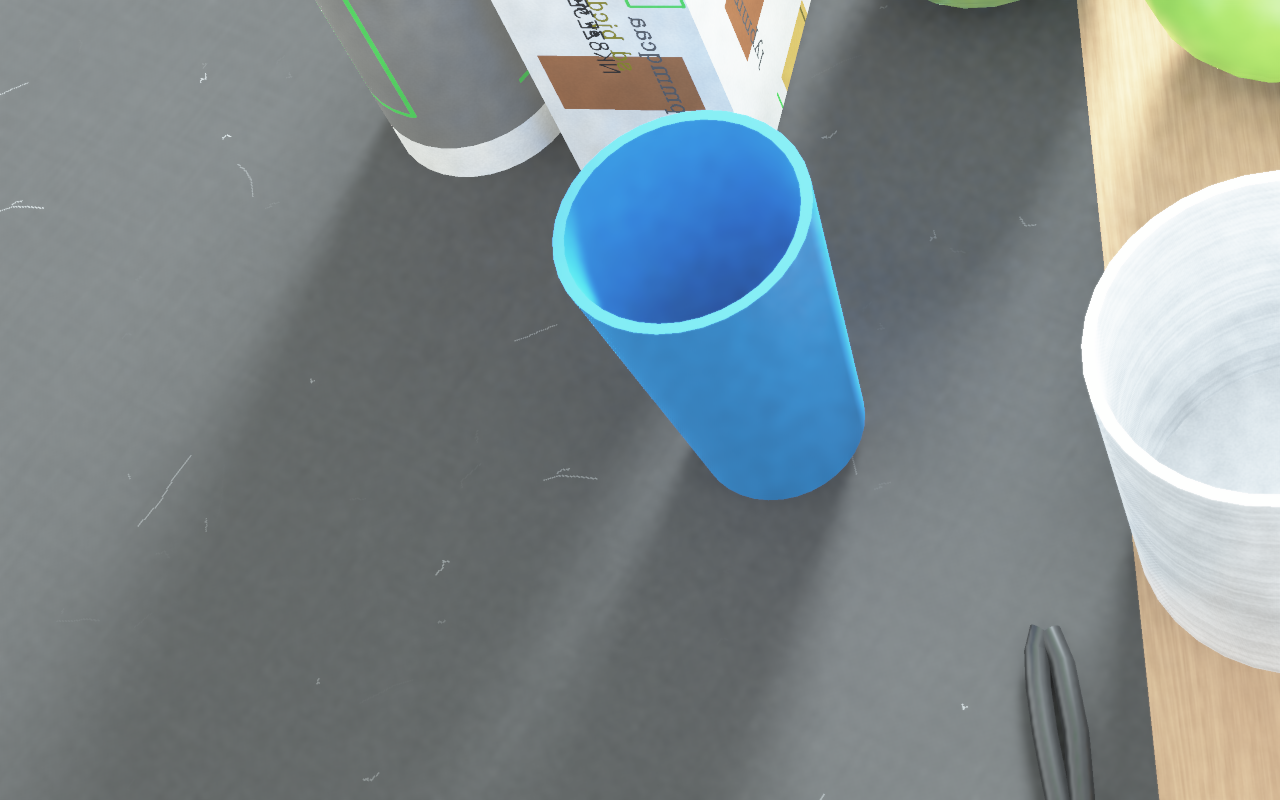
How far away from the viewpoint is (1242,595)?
2.161ft

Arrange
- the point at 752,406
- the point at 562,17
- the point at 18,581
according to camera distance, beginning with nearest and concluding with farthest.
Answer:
the point at 752,406 → the point at 562,17 → the point at 18,581

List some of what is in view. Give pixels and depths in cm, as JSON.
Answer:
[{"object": "cup", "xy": [695, 255], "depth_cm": 74.2}]

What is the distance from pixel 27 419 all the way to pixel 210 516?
0.079 m

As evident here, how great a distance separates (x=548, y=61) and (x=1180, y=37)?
17.6 centimetres

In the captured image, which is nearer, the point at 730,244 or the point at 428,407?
the point at 730,244

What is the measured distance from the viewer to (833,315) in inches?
28.02

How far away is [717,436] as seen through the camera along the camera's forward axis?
28.53 inches

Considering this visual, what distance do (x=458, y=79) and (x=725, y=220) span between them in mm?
118

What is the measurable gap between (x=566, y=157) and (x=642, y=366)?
0.534 ft

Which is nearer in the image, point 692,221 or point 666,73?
point 692,221

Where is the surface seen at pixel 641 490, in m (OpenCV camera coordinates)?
(0.000, 0.025, 0.773)

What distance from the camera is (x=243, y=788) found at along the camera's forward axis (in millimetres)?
760

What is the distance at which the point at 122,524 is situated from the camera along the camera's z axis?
820mm

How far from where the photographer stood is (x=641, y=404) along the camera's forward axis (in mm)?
788

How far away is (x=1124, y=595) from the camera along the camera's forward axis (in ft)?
2.339

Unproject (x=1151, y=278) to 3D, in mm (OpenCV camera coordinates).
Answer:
(124, -30, 676)

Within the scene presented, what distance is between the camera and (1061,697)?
69.7cm
